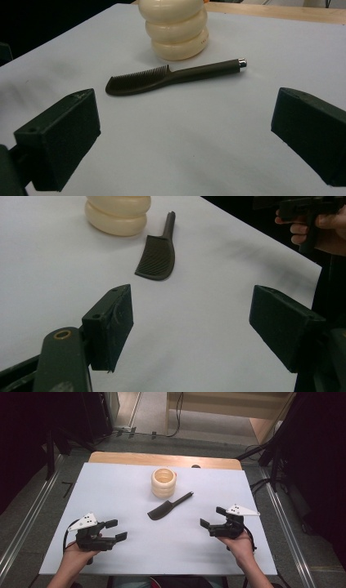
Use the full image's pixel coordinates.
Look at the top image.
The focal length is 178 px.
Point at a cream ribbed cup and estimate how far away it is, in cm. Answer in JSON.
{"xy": [176, 30], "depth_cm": 25.8}
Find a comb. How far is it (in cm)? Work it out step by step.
Location: (171, 78)
Opposite edges: (105, 89), (245, 60)
Size in pixels = sqrt((245 - 105)^2 + (89 - 60)^2) = 143 px
Physical size: about 21.5 cm
Depth = focal length * physical size / size in pixels = 178 * 21.5 / 143 = 26.8 cm
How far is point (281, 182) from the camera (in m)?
0.148
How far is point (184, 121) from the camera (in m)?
0.214
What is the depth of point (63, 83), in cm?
32.9
